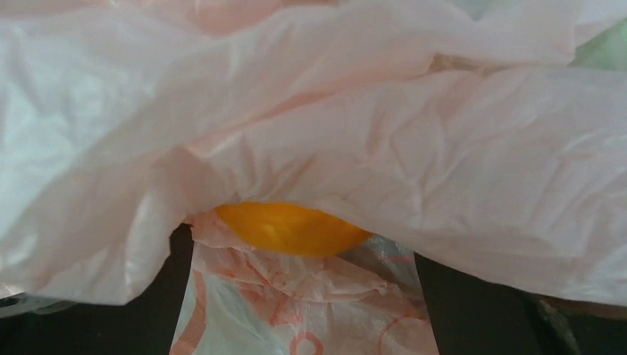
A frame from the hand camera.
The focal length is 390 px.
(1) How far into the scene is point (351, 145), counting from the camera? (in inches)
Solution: I'd say 4.8 inches.
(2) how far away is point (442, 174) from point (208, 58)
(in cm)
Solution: Best guess: 8.6 centimeters.
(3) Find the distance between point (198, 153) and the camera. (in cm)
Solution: It's 11.5 centimeters away.
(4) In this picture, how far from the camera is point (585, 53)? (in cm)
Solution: 16.5 centimeters.
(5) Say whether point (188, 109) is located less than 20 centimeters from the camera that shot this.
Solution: Yes
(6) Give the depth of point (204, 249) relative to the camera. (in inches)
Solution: That's 6.8 inches.
